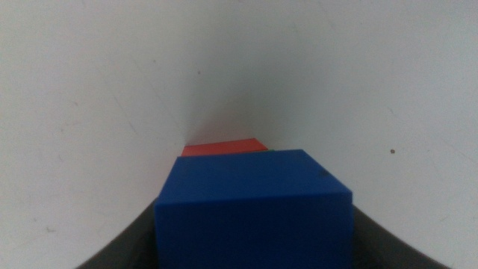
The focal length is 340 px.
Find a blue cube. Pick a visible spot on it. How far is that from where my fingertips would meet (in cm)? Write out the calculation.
Where the fingertips would meet: at (249, 222), depth: about 11.9 cm
Blue cube: at (255, 211), depth: about 9.3 cm
Ahead = object depth - fingertip depth = 9.3 - 11.9 = -2.6 cm
Right of the fingertips: about 0.1 cm
Down from the fingertips: about -1.0 cm
Distance = sqrt(ahead^2 + right^2 + down^2) = sqrt((-2.6)^2 + 0.1^2 + (-1.0)^2) = 2.8 cm
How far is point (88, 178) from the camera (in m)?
0.223
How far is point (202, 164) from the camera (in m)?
0.127
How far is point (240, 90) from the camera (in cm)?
22.9
